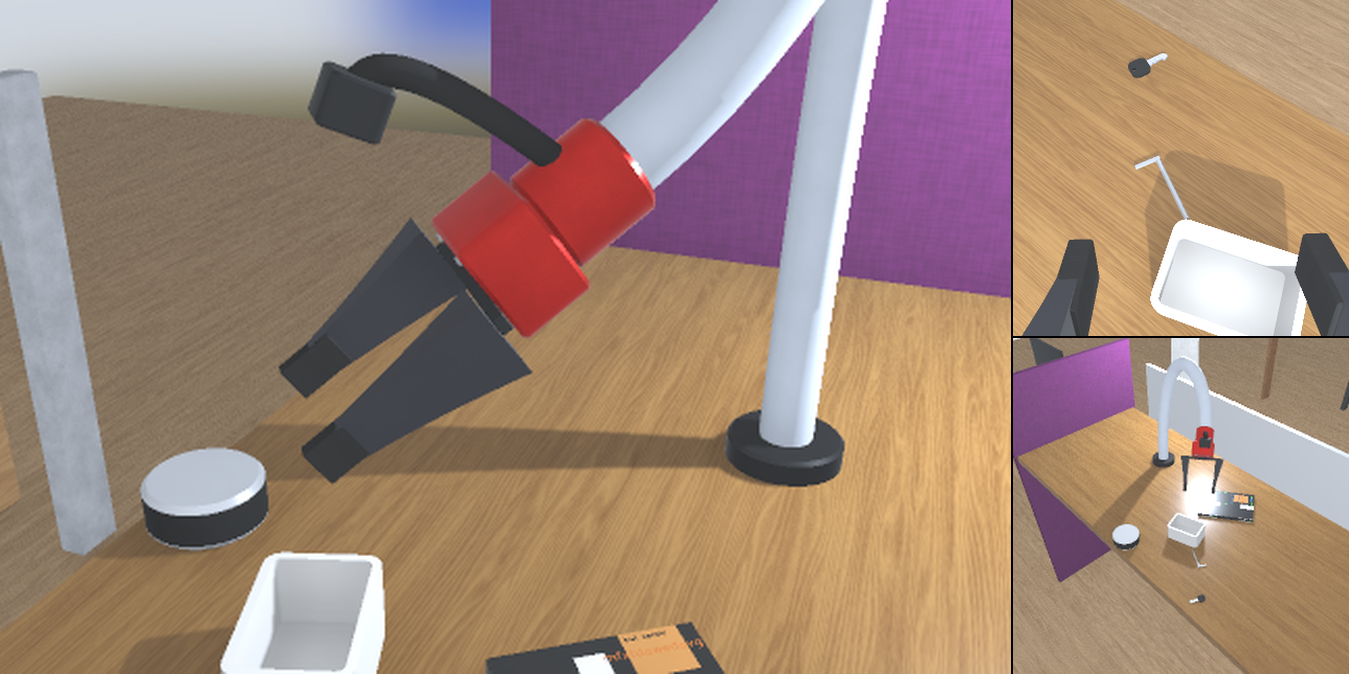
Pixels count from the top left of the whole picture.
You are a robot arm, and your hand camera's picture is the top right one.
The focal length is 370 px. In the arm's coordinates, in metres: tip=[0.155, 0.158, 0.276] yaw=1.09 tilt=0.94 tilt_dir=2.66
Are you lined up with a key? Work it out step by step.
Key: pixel (1144, 65)
Going straight down, the gripper lands at: (1181, 294)
Offset right in the image ≈ -0.032 m
Offset up in the image ≈ 0.238 m
Image right, in the arm's axes = (cos(yaw), sin(yaw)) = (cos(1.09), sin(1.09)) = (0.462, 0.887)
Image up, in the arm's axes = (-sin(yaw), cos(yaw)) = (-0.887, 0.462)
Move = offset right * image right + offset up * image up = -0.032 * (0.462, 0.887) + 0.238 * (-0.887, 0.462) = (-0.226, 0.082) m
Goal = tip + move = (0.155, 0.158) + (-0.226, 0.082) = (-0.071, 0.240) m
Length of the move = sqrt((-0.226)^2 + 0.082^2) = 0.240 m
Lined up (within 0.02 m)? 0.240 >= 0.02, so no
